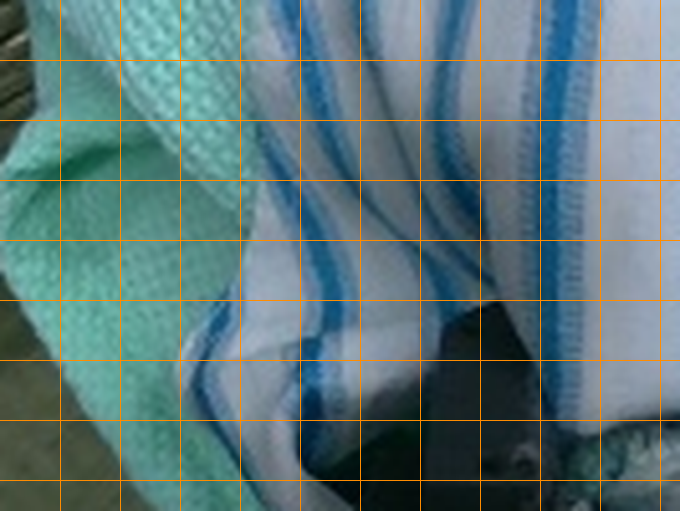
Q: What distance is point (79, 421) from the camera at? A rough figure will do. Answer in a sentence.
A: Point (79, 421) appears at a camera distance of 34 cm.
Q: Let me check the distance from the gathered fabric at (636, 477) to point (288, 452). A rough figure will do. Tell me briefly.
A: Straight-line distance, the gathered fabric at (636, 477) to point (288, 452): 3 cm.
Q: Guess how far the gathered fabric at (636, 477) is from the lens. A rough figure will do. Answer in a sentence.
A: Seen from the camera, the gathered fabric at (636, 477) lies at a depth of 9 cm.
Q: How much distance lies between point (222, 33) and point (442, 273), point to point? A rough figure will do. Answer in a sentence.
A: The segment joining point (222, 33) and point (442, 273) has a length of 3 cm.
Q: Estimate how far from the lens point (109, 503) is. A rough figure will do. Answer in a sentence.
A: Measured from the camera, point (109, 503) is 33 cm away.
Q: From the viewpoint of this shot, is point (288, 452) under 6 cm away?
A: no
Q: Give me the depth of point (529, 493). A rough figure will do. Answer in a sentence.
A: Point (529, 493) has a depth from the camera of 7 cm.
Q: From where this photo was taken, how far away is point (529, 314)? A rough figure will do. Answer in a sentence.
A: Point (529, 314) lies at roughly 9 cm from the camera.
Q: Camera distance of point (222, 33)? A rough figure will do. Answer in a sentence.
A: Point (222, 33) lies at roughly 11 cm from the camera.
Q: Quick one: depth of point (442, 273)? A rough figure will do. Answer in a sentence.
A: The depth of point (442, 273) is 10 cm.
